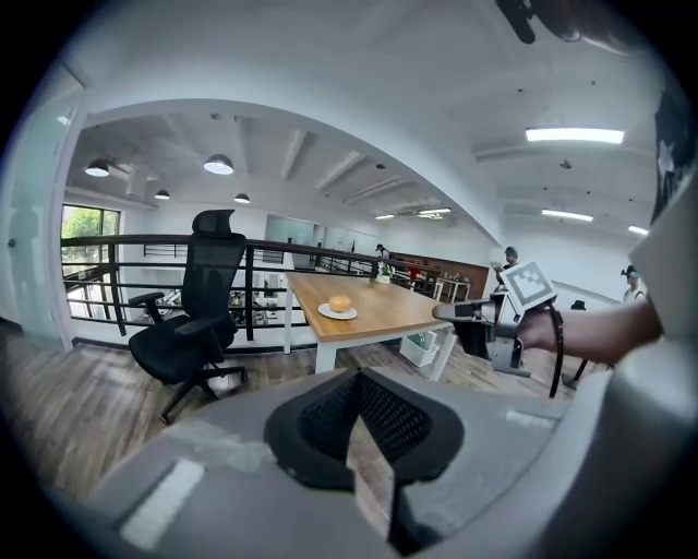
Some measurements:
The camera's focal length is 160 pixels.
- Tell me if the bun at (x=340, y=305) is beyond 1 m from the camera. It may not be in the frame, in which case answer "skip".
- no
- Compute the depth of pixel (x=484, y=293) in camera coordinates.
- 4.35 m
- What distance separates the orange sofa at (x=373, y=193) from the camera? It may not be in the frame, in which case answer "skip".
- skip
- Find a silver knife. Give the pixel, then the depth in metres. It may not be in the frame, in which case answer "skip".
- skip
- Depth estimate for pixel (x=286, y=154), please.
- 4.05 m
